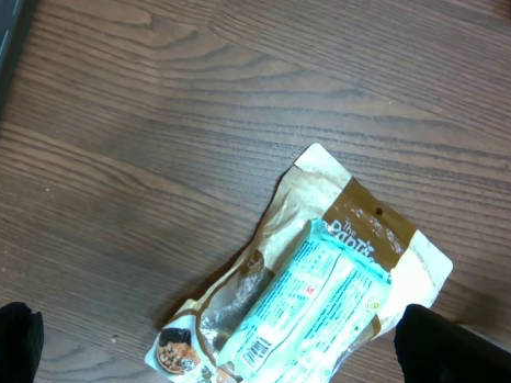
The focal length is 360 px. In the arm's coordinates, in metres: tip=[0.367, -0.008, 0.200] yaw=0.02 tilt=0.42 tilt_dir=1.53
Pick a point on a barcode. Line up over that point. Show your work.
Barcode: pixel (257, 351)
Where the gripper would land: (198, 229)
Gap right in the image ~ 0.042 m
Gap up in the image ~ -0.082 m
Image right, in the arm's axes = (cos(yaw), sin(yaw)) = (cos(0.02), sin(0.02)) = (1.000, 0.020)
Image up, in the arm's axes = (-sin(yaw), cos(yaw)) = (-0.020, 1.000)
Move = gap right * image right + gap up * image up = 0.042 * (1.000, 0.020) + (-0.082) * (-0.020, 1.000) = (0.044, -0.081) m
Target = tip + move = (0.367, -0.008) + (0.044, -0.081) = (0.411, -0.089) m
Length of the move = sqrt(0.044**2 + (-0.081)**2) = 0.092 m
Lined up to begin with (within 0.02 m)? 0.092 >= 0.02, so no
